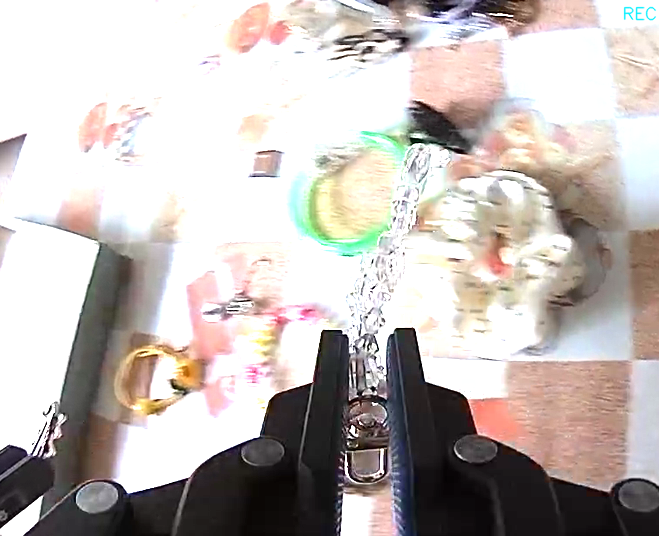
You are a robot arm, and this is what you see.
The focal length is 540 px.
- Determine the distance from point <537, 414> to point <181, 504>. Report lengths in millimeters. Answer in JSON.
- {"answer_mm": 220}
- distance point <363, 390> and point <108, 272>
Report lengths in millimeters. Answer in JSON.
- {"answer_mm": 296}
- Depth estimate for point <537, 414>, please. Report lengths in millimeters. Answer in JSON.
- {"answer_mm": 245}
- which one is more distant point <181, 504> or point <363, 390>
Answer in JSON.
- {"answer": "point <363, 390>"}
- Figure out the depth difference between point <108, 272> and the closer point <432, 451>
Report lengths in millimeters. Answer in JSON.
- {"answer_mm": 292}
